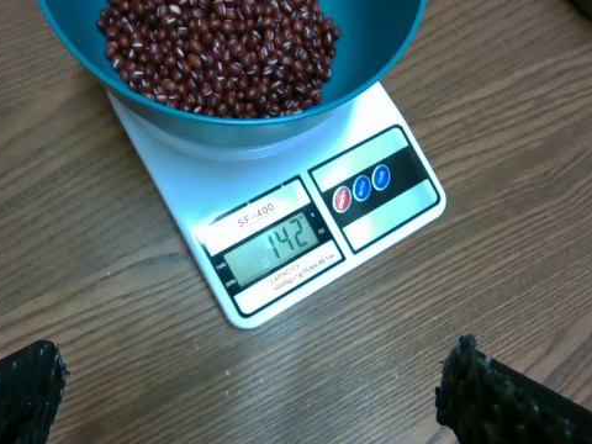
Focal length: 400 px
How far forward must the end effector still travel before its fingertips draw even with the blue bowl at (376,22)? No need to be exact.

The approach-axis offset between the TCP and the blue bowl at (376,22) is 16 cm.

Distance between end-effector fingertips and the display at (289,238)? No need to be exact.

Right now, the display at (289,238) is 13 cm from the gripper tips.

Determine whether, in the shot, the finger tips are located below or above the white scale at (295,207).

The finger tips appear below the white scale at (295,207) in the shot.

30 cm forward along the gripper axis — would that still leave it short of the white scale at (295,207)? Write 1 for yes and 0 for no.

0

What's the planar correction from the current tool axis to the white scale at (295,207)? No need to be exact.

To line the gripper up with the white scale at (295,207) in its own frame, it should move 2 cm to the right and 2 cm down.

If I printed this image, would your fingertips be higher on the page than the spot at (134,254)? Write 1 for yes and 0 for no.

0.

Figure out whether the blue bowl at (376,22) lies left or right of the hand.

To bring the tool in line with the blue bowl at (376,22), nudge it right.

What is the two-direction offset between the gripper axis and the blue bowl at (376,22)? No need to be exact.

Aligning the claw with the blue bowl at (376,22) in the gripper's frame takes 6 cm to the right and 7 cm up.

